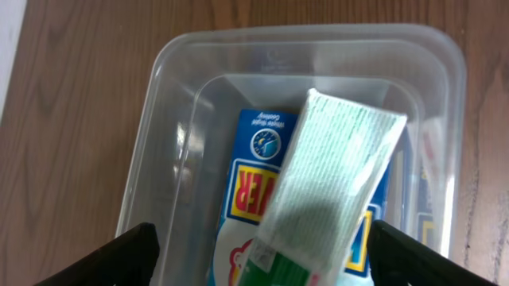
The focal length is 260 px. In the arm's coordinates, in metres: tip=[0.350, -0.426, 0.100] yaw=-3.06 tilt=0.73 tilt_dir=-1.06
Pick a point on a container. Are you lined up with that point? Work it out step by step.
Container: pixel (215, 86)
Spot straight below the gripper: (282, 224)
Gap right in the picture ~ -0.044 m
Gap up in the picture ~ 0.084 m
Picture right, in the arm's axes = (cos(yaw), sin(yaw)) = (cos(-3.06), sin(-3.06)) = (-0.997, -0.082)
Picture up, in the arm's axes = (-sin(yaw), cos(yaw)) = (0.082, -0.997)
Move = gap right * picture right + gap up * picture up = -0.044 * (-0.997, -0.082) + 0.084 * (0.082, -0.997) = (0.051, -0.080) m
New position = tip + move = (0.350, -0.426) + (0.051, -0.080) = (0.401, -0.506) m
Distance to move = sqrt(0.051**2 + (-0.080)**2) = 0.095 m
Lined up (within 0.02 m)? 0.095 >= 0.02, so no
